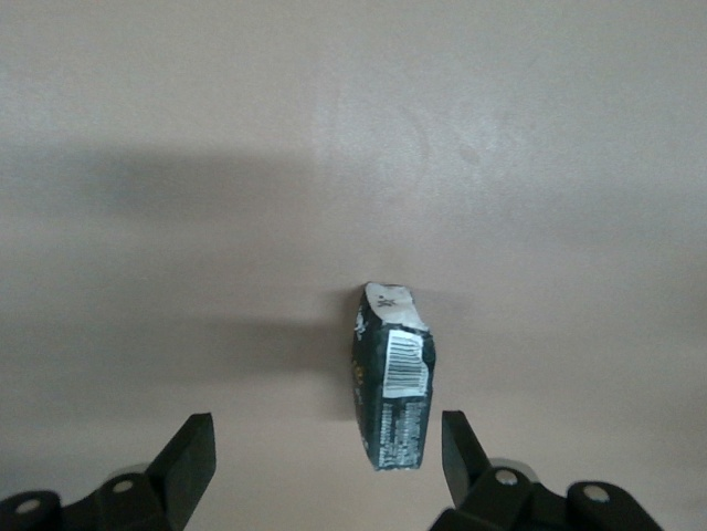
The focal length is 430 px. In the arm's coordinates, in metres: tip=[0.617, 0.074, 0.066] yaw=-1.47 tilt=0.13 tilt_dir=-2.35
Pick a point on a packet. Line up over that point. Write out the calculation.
Packet: at (392, 387)
Spot straight below the gripper: (324, 353)
Offset right in the picture ≈ 0.028 m
Offset up in the picture ≈ 0.005 m (measured in the arm's xy plane; from this camera angle, the point appears below the landing spot)
Picture right, in the arm's axes = (cos(yaw), sin(yaw)) = (cos(-1.47), sin(-1.47)) = (0.101, -0.995)
Picture up, in the arm's axes = (-sin(yaw), cos(yaw)) = (0.995, 0.101)
Move = offset right × picture right + offset up × picture up = 0.028 × (0.101, -0.995) + 0.005 × (0.995, 0.101) = (0.008, -0.027) m
Goal = tip + move = (0.617, 0.074) + (0.008, -0.027) = (0.625, 0.047) m
Distance to move = √(0.008² + (-0.027)²) = 0.028 m
Lined up before the move (within 0.02 m)? 0.028 ≥ 0.02, so no
